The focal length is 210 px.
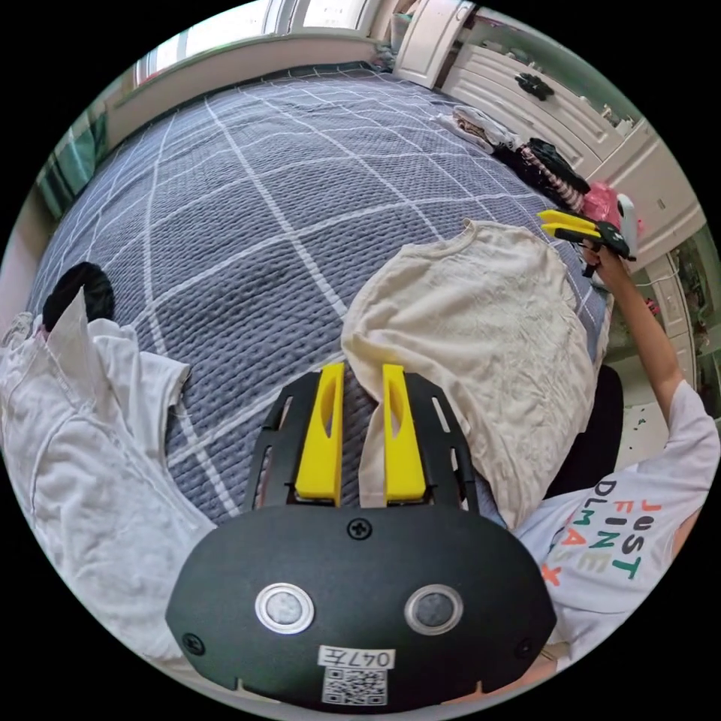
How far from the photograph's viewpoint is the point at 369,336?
207 mm

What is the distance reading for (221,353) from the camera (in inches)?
6.84

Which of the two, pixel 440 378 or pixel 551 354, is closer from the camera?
pixel 440 378

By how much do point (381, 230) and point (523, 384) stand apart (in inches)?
10.75

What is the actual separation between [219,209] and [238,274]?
13.4 cm

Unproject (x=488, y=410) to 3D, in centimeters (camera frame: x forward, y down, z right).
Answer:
(20.9, 4.8, 14.0)

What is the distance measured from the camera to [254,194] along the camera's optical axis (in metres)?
0.217

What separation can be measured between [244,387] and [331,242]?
188mm

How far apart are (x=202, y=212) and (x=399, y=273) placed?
0.292m

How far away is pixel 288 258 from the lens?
0.682 ft

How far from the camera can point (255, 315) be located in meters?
0.190

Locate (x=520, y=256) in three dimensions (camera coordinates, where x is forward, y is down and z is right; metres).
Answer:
(0.278, -0.193, 0.276)

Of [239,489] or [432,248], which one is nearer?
[239,489]

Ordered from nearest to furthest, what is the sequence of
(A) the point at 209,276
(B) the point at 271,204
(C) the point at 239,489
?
(C) the point at 239,489
(A) the point at 209,276
(B) the point at 271,204

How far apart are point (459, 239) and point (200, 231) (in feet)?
1.198

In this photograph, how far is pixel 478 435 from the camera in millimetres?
198

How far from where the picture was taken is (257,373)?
0.176 metres

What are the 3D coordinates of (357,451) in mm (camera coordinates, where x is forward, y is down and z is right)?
(177, 75, -5)

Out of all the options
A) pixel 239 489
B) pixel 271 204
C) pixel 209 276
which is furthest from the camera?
pixel 271 204

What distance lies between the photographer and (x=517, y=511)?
0.183 meters

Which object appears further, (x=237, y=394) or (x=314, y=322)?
(x=314, y=322)

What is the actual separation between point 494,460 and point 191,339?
342mm

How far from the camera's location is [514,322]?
24.7 cm
